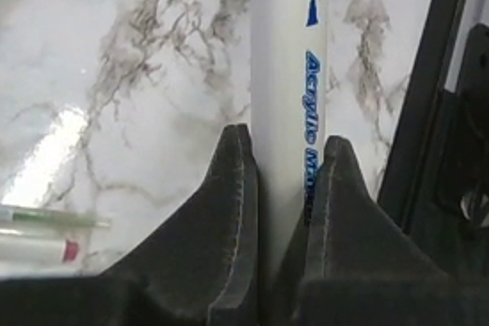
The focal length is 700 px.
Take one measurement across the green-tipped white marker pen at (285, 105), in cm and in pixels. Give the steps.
Actual span ≈ 1.2 cm
Endpoints: (251, 105), (322, 105)
Apparent span = 322 - 251 = 71 px
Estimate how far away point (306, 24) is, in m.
0.108
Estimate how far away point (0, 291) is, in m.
0.034
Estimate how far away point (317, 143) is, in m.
0.118
